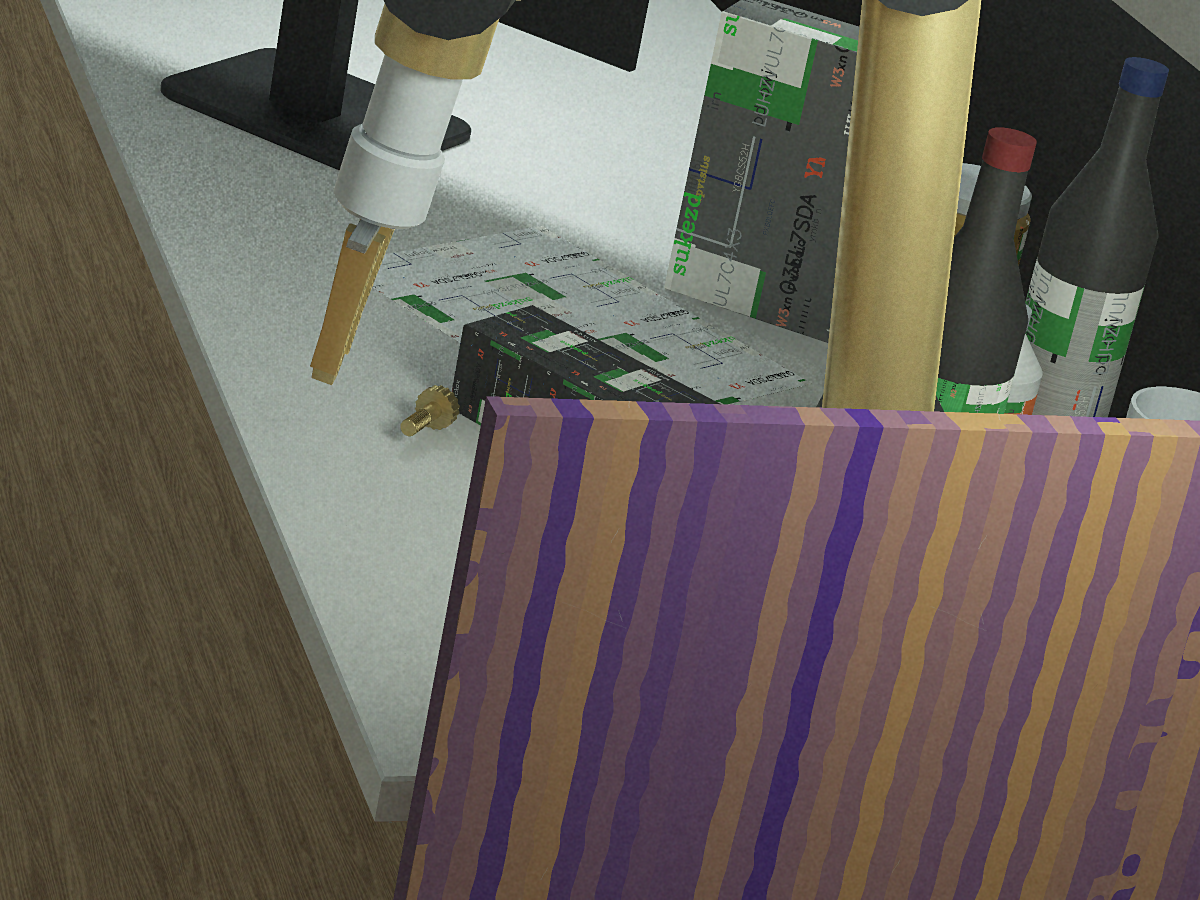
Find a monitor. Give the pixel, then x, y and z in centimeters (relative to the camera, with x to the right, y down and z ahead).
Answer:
(331, 101), at (-21.8, -28.3, 254.5)

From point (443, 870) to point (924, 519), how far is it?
1.003 ft

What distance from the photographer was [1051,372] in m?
2.159

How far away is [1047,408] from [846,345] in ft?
1.238

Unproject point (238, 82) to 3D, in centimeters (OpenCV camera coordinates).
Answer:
(-29.9, -30.4, 259.2)

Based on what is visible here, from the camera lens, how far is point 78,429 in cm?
356.4

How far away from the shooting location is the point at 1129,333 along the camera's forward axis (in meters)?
2.163

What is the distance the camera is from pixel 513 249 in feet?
7.882

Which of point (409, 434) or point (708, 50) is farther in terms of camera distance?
point (708, 50)

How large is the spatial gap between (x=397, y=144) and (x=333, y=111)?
0.730 m

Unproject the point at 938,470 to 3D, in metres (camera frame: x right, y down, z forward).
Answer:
(0.171, 0.010, 1.584)

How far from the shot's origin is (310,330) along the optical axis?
2.201 metres

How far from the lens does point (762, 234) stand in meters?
2.340

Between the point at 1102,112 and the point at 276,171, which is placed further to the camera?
the point at 1102,112

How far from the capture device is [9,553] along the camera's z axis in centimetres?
328.2

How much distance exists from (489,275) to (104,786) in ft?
2.692

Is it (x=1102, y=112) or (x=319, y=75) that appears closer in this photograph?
(x=319, y=75)

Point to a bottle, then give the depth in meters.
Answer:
[1097,257], 2.118 meters

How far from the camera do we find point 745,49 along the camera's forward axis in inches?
90.34
